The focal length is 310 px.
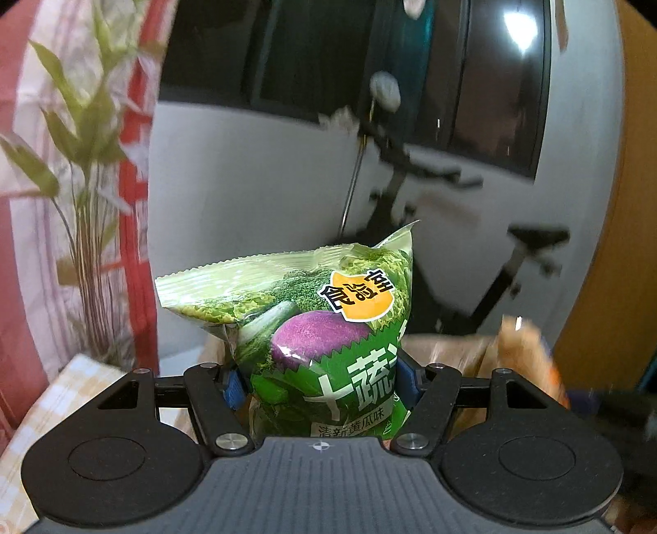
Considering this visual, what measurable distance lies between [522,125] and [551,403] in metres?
1.452

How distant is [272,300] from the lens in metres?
0.106

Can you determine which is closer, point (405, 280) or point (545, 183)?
point (405, 280)

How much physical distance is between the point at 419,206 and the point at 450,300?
18.70 inches

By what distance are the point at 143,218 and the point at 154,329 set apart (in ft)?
0.973

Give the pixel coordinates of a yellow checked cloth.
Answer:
(62, 394)

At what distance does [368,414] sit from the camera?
10.8cm

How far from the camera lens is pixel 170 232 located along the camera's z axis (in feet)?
3.152

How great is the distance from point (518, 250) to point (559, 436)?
105.5cm

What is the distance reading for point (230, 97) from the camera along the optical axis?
1041 millimetres

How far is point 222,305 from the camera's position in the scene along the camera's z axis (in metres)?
0.103

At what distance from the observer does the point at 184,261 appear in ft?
3.449

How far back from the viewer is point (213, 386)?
83 mm

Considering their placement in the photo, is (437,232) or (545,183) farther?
(437,232)

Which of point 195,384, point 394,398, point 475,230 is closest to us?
point 195,384

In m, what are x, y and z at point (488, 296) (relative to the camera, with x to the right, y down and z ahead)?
(0.606, 0.069, 0.992)

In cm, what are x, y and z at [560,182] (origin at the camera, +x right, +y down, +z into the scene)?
(96.4, -38.3, 91.0)

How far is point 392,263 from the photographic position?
0.397ft
